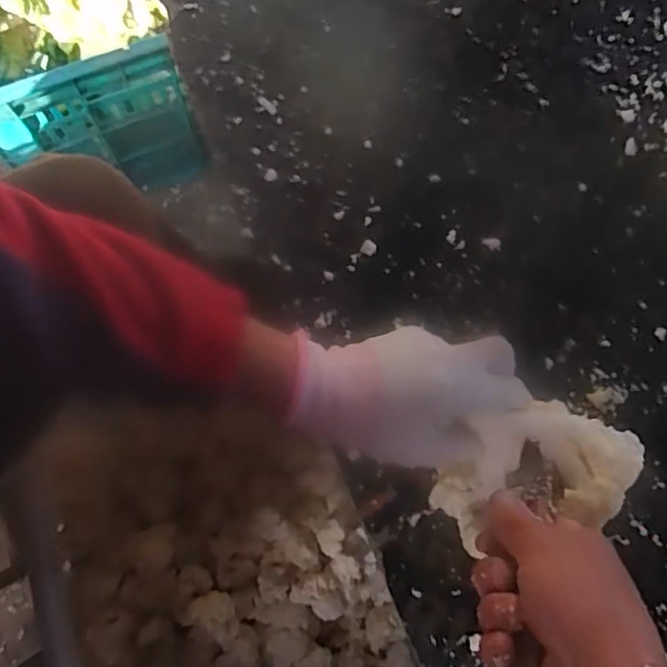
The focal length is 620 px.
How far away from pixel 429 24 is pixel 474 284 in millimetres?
234

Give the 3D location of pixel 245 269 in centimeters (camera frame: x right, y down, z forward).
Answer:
(-6.8, -5.0, 47.6)

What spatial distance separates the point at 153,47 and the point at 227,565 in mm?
499

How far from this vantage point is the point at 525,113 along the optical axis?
514 millimetres

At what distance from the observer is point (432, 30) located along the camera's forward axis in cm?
52.6

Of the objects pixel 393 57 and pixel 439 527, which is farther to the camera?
pixel 393 57

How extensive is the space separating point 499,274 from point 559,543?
0.781 ft

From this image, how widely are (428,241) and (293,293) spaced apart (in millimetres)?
114

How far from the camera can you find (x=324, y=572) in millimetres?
553

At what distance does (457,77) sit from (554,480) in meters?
0.338

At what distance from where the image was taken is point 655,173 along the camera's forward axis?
50.2 cm

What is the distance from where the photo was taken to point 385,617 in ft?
1.854

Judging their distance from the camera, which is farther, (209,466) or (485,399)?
(209,466)

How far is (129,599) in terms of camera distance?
0.554m

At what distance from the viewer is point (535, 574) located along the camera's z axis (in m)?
0.289

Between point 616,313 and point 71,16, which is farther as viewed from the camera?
point 71,16

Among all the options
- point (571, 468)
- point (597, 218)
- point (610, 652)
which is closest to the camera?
point (610, 652)

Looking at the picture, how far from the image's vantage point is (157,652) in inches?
21.32

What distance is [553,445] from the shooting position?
1.227 ft

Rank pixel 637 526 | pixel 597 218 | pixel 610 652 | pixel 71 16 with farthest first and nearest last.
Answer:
pixel 71 16 > pixel 597 218 > pixel 637 526 > pixel 610 652

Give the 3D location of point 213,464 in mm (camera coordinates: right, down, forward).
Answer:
(-112, 121, 580)

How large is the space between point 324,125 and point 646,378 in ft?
1.048

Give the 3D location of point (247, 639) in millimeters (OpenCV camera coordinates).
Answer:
(-74, 263, 543)
